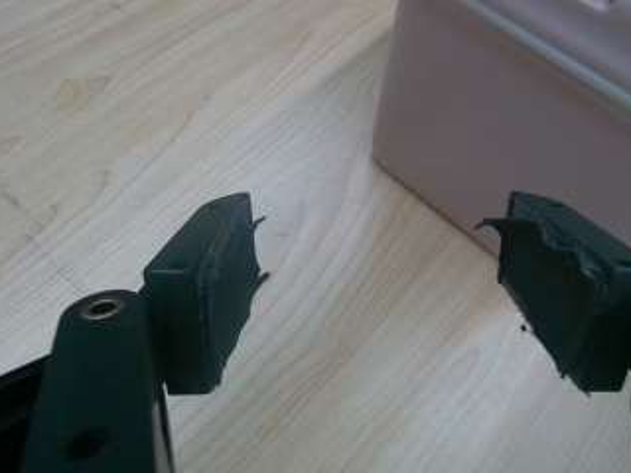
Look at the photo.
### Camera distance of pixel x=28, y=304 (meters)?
~0.23 meters.

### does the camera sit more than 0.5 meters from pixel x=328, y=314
Nope.

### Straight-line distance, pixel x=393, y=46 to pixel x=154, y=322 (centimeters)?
~17 centimeters.

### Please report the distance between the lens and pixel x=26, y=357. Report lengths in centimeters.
~22 centimeters.

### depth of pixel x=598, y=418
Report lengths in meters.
~0.21 meters.

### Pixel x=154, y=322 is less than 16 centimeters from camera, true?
Yep.

